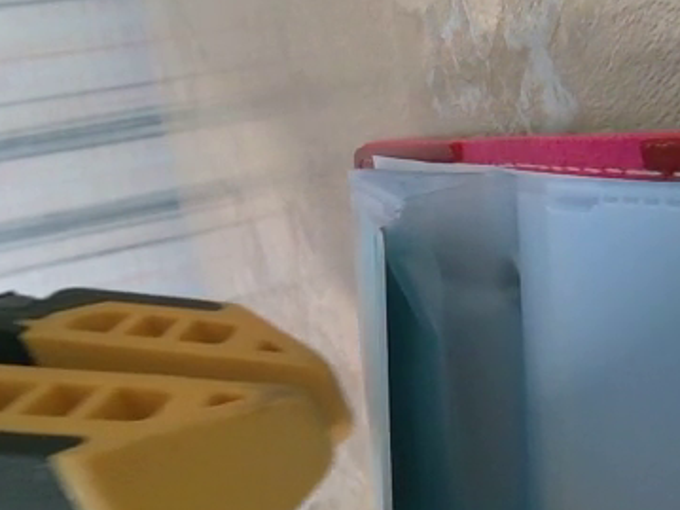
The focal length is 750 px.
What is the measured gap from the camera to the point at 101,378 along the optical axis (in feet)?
0.418

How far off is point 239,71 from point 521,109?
0.187 metres

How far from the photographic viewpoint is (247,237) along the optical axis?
1.116ft

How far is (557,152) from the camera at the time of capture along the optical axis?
84mm

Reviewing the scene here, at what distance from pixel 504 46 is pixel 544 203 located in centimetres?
3.0

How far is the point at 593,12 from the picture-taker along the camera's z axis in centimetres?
8.2

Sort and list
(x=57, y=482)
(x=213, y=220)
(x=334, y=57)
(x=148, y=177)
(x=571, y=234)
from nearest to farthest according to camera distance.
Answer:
(x=571, y=234) → (x=57, y=482) → (x=334, y=57) → (x=213, y=220) → (x=148, y=177)

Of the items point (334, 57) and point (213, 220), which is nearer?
point (334, 57)

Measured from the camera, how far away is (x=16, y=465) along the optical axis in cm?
10.5

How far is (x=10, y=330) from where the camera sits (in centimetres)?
15.0

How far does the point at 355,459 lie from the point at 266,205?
10.0 centimetres

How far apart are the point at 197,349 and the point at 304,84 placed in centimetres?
8.7

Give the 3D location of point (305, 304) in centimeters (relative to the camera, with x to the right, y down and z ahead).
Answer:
(-1.1, 1.7, 25.8)

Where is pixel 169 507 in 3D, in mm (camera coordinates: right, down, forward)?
(-25, 37, 110)

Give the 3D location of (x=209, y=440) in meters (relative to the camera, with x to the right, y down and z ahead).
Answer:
(-0.020, 0.028, 0.113)

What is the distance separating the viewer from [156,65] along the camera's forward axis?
541 mm

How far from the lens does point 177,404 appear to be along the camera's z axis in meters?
0.118

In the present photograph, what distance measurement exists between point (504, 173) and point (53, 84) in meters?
0.610

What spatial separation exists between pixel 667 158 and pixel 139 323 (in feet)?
0.371

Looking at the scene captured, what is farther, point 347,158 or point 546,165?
point 347,158

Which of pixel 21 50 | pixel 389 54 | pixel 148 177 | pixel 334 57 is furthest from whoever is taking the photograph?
pixel 148 177

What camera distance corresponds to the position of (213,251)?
0.488m

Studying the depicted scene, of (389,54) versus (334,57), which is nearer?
(389,54)
